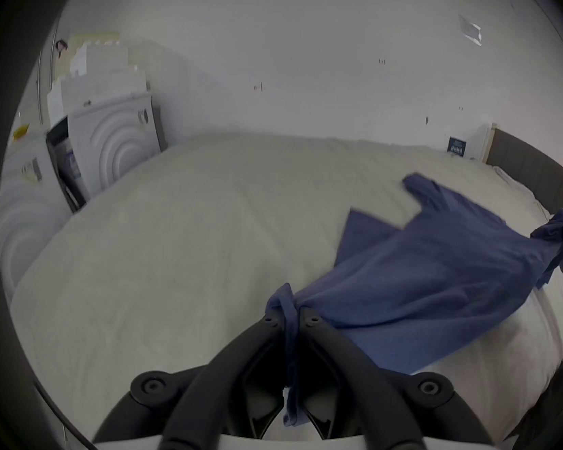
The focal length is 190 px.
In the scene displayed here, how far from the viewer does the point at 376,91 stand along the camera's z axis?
30.42 inches

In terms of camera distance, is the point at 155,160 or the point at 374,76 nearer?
the point at 155,160

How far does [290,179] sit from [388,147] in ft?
2.10

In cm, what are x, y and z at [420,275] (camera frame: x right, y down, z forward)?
(17.6, 6.5, 19.8)

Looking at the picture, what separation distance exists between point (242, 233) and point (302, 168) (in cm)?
28.9

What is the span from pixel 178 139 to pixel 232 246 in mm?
1086

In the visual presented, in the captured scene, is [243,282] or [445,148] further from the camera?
[445,148]

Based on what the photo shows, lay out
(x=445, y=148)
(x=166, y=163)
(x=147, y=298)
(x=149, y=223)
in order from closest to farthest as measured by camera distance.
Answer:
(x=147, y=298)
(x=149, y=223)
(x=166, y=163)
(x=445, y=148)

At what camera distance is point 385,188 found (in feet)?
1.38

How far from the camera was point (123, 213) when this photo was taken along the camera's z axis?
0.36m

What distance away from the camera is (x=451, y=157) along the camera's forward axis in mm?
756

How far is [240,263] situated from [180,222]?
0.531 ft

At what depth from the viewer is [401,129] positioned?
0.88 m

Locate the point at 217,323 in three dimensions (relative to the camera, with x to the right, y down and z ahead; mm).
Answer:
(-71, 108, 188)

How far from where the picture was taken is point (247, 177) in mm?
465

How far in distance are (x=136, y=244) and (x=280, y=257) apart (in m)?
0.26

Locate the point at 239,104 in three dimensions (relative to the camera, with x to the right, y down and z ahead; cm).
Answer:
(-22.9, -64.2, 88.7)

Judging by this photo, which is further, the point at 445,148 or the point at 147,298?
the point at 445,148

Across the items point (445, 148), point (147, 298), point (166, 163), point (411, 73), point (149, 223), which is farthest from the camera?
point (445, 148)

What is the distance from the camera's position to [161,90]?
0.82m

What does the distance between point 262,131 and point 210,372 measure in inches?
42.68

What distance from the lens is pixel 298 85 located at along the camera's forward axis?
0.81 metres

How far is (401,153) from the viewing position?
0.70m
